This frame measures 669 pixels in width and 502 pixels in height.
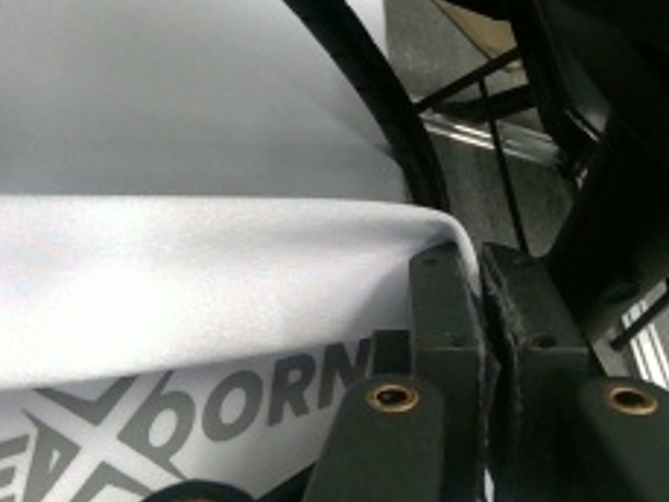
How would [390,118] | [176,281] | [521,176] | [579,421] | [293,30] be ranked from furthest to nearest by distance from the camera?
[521,176], [293,30], [390,118], [176,281], [579,421]

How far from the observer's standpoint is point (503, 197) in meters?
1.205

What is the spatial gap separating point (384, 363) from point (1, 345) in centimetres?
5.4

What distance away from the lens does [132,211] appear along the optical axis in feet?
0.351

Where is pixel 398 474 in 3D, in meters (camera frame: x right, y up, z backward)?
(0.006, -0.021, -0.060)

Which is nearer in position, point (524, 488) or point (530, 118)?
point (524, 488)

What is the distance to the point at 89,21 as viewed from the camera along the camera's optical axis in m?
0.165

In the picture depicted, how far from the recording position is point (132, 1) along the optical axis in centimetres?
17.5

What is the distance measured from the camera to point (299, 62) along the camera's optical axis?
0.612ft

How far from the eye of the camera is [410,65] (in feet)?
4.498

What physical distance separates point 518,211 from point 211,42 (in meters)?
1.089

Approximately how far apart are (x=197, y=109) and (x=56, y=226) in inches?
2.74

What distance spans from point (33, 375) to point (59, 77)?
0.273 feet

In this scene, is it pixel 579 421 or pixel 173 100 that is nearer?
pixel 579 421

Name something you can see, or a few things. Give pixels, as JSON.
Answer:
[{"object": "shorts", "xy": [89, 287]}]

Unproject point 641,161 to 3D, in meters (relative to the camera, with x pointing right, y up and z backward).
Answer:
(0.122, 0.036, -0.239)

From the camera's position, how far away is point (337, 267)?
133 millimetres

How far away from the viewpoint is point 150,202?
0.109m
